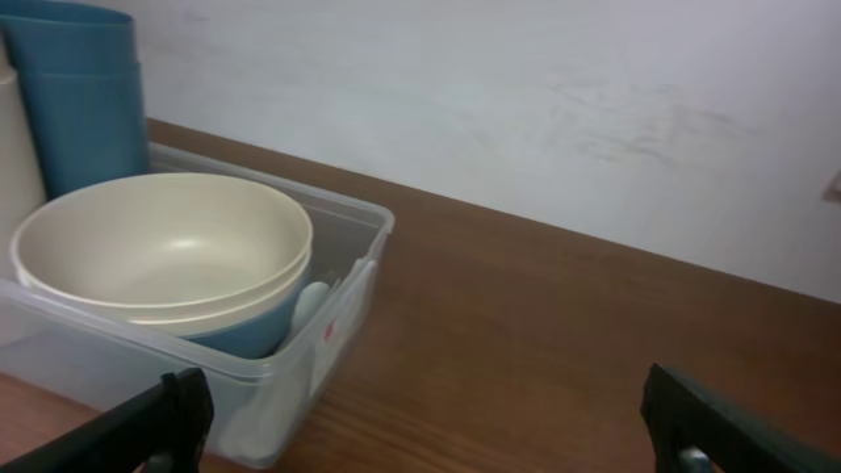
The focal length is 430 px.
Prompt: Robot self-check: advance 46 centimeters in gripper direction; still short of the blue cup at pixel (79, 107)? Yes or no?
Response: no

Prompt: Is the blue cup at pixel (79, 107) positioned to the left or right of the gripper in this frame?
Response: left

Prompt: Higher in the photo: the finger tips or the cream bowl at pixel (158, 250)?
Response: the cream bowl at pixel (158, 250)

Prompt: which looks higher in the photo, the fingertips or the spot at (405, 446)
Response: the fingertips

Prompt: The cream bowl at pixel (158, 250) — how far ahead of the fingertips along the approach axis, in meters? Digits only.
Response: 0.225

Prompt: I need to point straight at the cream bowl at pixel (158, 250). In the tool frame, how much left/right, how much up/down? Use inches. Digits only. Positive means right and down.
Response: (-8.1, 3.1)

